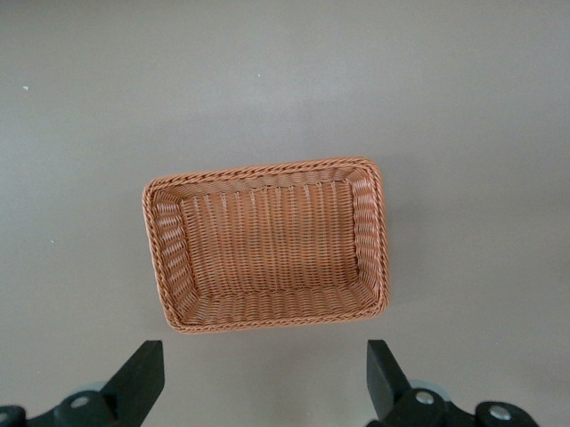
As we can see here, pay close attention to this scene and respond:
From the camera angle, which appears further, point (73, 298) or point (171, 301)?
point (73, 298)

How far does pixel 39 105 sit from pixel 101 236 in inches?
8.75

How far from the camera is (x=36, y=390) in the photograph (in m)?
0.617

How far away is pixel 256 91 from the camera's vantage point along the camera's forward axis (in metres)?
0.521

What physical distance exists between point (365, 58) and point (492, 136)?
0.753 ft

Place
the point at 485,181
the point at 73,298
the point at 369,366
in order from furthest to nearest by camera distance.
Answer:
the point at 73,298
the point at 485,181
the point at 369,366

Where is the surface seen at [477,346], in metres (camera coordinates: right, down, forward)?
(0.325, 0.221, 0.586)

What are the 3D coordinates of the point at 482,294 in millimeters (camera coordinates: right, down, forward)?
(323, 128, 570)

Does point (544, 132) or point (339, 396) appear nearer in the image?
point (544, 132)

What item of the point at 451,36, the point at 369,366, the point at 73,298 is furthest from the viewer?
the point at 73,298

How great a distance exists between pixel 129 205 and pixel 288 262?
0.273 meters

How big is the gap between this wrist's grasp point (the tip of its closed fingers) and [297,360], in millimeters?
472

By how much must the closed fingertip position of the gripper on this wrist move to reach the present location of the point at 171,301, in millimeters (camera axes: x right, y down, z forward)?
(-167, 66, 360)

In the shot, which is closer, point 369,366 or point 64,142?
point 369,366

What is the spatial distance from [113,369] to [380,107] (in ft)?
2.079

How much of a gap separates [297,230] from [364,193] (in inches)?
4.82

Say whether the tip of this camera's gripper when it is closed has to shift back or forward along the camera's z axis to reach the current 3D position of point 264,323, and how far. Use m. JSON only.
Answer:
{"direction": "forward", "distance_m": 0.360}

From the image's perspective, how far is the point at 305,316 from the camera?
1.719 ft

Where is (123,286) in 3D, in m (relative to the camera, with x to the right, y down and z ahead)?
(-0.278, 0.116, 0.580)

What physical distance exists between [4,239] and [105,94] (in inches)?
11.76

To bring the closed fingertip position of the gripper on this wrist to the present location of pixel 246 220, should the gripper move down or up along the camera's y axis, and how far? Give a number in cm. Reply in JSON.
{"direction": "up", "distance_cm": 5.8}

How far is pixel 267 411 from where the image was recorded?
615 millimetres

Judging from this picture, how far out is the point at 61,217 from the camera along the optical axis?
56.1cm

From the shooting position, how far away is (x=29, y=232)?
566 millimetres

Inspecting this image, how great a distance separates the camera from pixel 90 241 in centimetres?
56.7

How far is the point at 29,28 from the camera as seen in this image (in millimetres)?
511

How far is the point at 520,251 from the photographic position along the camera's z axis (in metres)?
0.556
